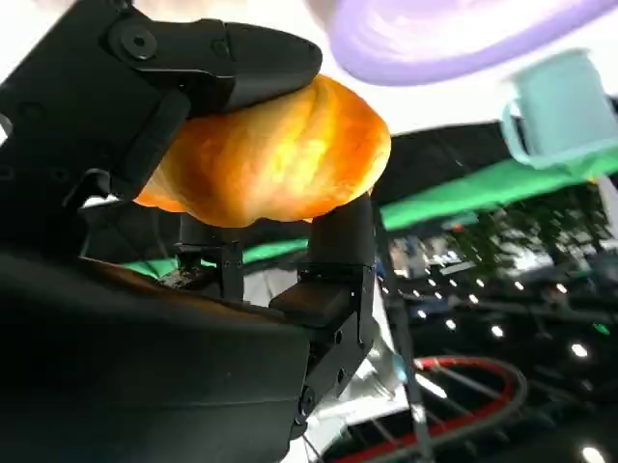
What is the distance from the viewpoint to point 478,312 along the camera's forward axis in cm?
468.8

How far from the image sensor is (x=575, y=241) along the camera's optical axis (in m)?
3.89

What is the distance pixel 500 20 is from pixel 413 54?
5.6 cm

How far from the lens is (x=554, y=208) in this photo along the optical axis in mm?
3782

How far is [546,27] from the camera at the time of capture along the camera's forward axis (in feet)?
0.81

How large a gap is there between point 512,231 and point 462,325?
146.2cm

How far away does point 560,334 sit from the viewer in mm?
4162

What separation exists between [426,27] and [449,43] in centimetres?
3.2

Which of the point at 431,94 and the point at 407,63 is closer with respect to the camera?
the point at 407,63

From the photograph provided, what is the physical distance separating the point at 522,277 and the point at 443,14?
486.3 centimetres

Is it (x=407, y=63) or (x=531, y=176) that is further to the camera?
(x=531, y=176)

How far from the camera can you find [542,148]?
1.159ft

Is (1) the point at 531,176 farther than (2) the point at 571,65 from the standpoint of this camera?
Yes

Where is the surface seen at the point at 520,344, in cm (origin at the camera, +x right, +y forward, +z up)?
(247.6, 438.7, -128.8)

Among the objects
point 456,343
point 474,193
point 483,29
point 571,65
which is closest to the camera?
point 483,29

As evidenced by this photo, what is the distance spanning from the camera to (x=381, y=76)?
237 mm

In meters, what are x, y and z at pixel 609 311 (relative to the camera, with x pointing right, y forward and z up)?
(3.133, 3.901, -0.795)

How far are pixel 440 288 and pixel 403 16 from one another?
5.04 metres

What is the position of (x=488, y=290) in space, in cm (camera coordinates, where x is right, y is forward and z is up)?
(218.9, 460.9, -68.5)

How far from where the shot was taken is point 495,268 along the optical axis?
13.830 feet

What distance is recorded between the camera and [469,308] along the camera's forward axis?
4744 mm

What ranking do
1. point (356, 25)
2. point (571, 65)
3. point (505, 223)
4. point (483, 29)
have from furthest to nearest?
point (505, 223) → point (571, 65) → point (483, 29) → point (356, 25)

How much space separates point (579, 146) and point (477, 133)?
0.45m
